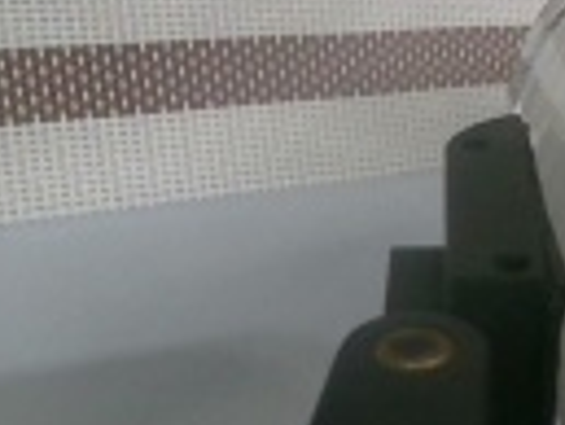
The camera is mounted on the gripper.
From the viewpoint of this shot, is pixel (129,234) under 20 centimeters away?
yes

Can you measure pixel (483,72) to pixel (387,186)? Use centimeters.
3.0 centimeters

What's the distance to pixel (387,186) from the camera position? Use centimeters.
17.2 centimeters

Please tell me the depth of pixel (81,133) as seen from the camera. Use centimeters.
15.4 centimeters

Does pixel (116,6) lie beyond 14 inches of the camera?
no

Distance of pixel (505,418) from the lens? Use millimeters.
80 millimeters

